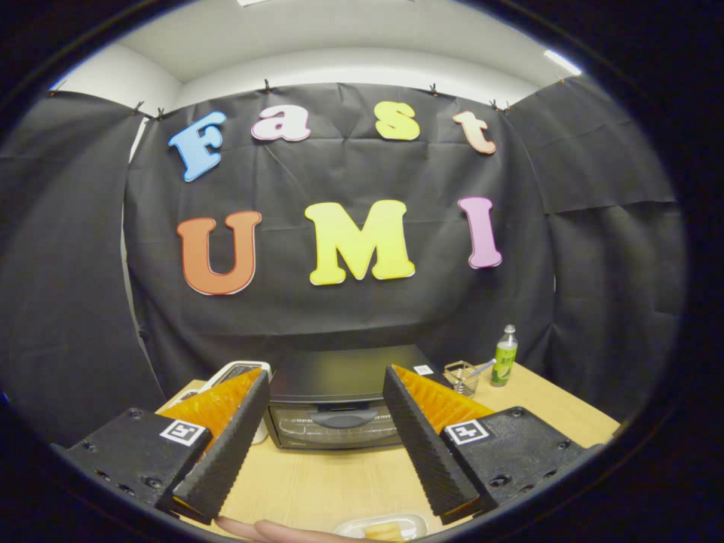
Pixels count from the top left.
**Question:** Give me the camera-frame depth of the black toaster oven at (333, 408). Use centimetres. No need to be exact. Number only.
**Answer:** 33

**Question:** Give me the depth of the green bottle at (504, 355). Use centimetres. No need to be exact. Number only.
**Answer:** 54

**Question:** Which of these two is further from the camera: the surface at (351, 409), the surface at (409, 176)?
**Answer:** surface at (409, 176)

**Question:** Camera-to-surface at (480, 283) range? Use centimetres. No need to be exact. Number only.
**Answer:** 82

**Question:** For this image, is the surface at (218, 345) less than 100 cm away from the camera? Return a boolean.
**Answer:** True

